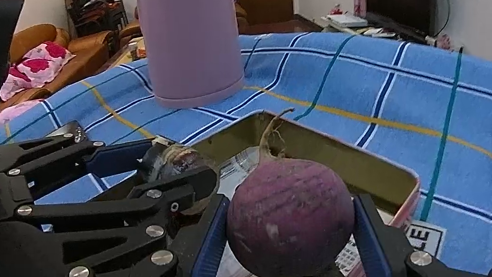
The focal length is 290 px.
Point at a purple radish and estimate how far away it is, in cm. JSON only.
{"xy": [291, 213], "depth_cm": 9.4}
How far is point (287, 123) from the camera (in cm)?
23.3
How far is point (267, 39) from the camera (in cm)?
45.3
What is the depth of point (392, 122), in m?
0.289
